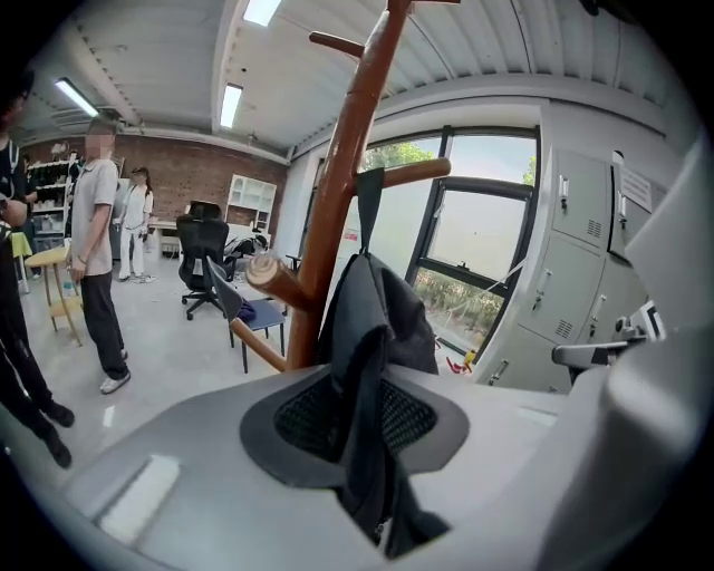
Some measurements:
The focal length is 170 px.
What's the camera depth reading for pixel (359, 146) (inches)? Answer: 4.6 inches.
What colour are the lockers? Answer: The lockers are light grey.
Compare the depth of pixel (449, 236) and pixel (244, 356); which is closer to the camera? Answer: Pixel (244, 356).
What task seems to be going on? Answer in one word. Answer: Hanging
distance from camera to the short peg seen at (407, 173) (inches)? Answer: 4.8 inches.
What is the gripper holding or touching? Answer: A dark fabric item
Looking at this photo, is pixel (316, 233) or pixel (445, 364) farther from where the picture was taken? Answer: Pixel (445, 364).
